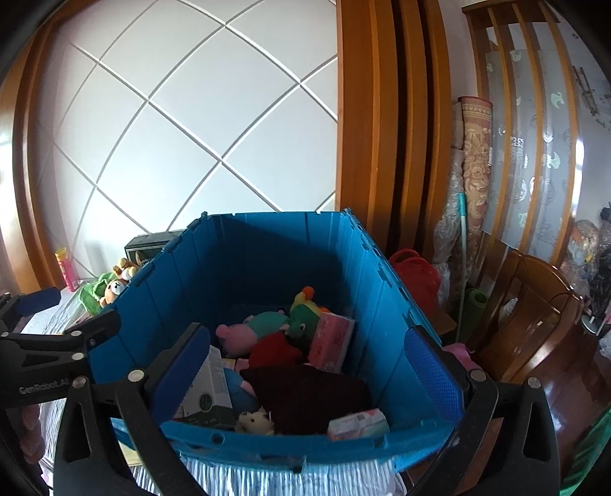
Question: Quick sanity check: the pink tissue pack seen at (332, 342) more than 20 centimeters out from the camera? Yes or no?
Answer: Yes.

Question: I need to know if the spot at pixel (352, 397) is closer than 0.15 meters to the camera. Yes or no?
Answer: No.

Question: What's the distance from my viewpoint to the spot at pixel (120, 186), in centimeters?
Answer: About 70.7 centimeters.

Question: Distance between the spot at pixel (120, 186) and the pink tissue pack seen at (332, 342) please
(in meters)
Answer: About 0.970 meters.

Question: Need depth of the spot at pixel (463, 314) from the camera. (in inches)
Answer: About 41.5 inches.

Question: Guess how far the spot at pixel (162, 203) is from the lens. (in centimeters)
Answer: About 79.2 centimeters.

